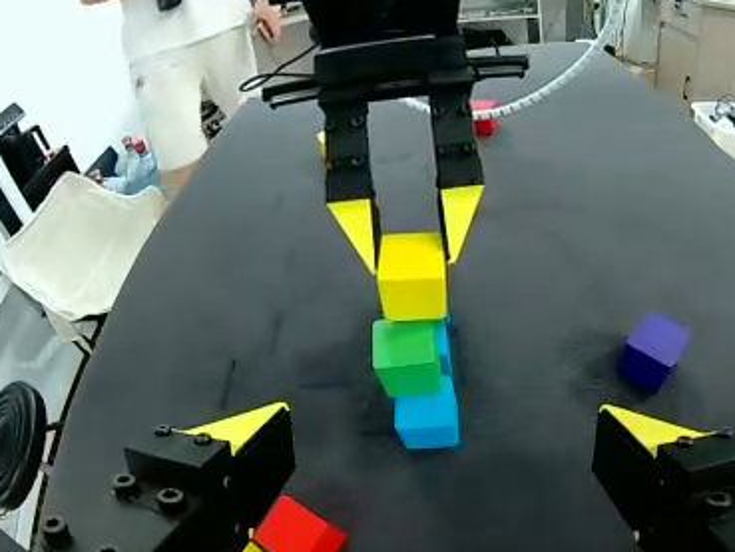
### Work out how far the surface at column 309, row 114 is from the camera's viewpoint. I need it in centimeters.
Approx. 61.3 cm

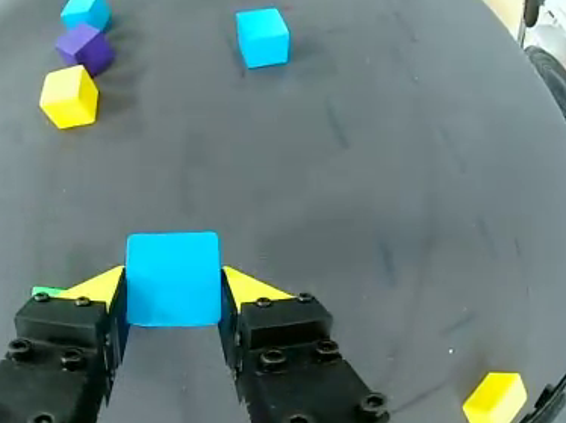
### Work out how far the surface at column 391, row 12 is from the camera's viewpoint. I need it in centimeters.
Approx. 24.9 cm

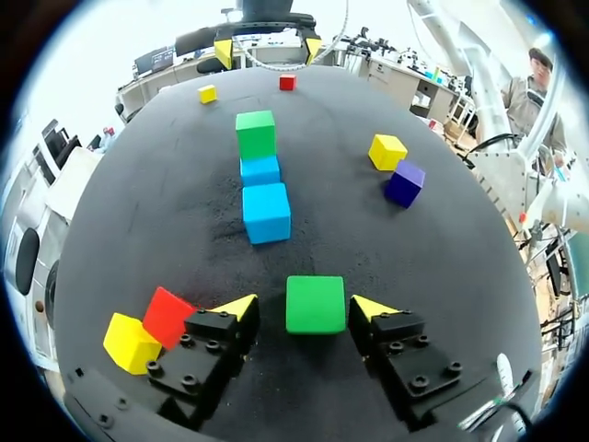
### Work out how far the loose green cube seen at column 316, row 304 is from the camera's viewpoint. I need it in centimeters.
Approx. 9.5 cm

